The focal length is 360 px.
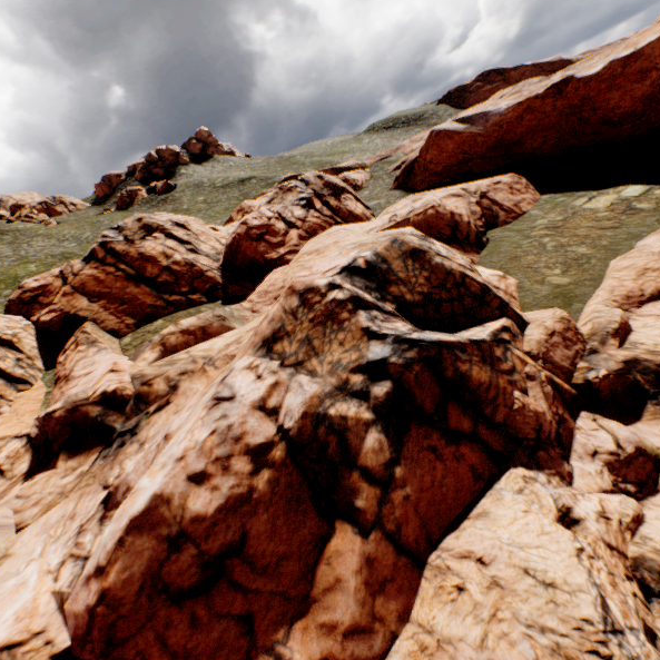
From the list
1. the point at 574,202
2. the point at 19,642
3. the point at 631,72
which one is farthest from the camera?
the point at 631,72

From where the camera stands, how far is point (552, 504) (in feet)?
27.3

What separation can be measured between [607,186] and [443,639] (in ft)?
106

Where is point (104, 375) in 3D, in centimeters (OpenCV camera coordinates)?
(-1107, 223, 1731)

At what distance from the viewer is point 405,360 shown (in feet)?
29.6

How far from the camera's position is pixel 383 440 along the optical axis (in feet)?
27.0

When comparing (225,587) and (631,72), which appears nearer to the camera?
(225,587)

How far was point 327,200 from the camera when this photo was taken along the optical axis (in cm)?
3161

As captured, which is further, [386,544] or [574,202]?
[574,202]

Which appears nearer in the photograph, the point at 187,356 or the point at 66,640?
the point at 66,640

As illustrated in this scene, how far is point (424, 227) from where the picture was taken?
23284 mm

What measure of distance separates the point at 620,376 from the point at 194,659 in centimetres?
1312

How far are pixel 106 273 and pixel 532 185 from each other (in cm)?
3629

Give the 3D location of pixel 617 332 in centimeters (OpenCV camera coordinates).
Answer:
(968, 7, 1213)

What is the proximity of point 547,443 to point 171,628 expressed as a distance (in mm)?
9808

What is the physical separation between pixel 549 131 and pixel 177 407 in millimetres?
39331

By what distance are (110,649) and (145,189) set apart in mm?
76325

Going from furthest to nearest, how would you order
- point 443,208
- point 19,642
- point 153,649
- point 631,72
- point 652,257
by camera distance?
point 631,72 → point 443,208 → point 652,257 → point 19,642 → point 153,649

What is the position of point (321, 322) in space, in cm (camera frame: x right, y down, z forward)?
(-26, -23, 1030)

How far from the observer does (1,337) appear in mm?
23373

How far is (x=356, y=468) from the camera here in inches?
316

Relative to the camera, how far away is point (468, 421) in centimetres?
923

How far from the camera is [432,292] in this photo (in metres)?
11.8
